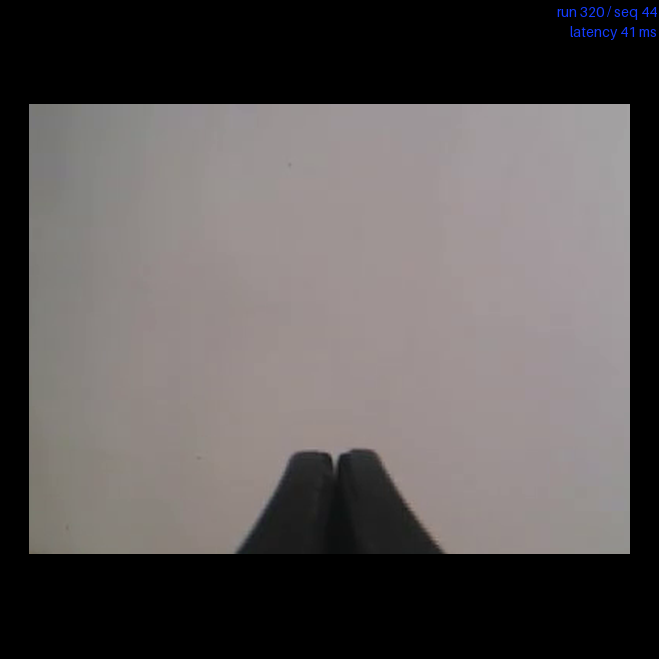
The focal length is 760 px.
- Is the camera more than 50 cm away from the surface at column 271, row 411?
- yes
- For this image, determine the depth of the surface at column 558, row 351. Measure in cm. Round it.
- 86 cm
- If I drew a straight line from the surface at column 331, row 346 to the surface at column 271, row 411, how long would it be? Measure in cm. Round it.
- 11 cm
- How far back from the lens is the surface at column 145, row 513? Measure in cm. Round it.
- 96 cm
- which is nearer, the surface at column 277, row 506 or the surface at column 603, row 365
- the surface at column 277, row 506
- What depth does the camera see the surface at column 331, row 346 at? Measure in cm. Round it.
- 90 cm
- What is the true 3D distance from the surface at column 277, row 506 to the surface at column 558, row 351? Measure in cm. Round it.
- 81 cm
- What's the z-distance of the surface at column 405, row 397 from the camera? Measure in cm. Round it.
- 90 cm
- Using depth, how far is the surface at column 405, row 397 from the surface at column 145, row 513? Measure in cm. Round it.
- 36 cm
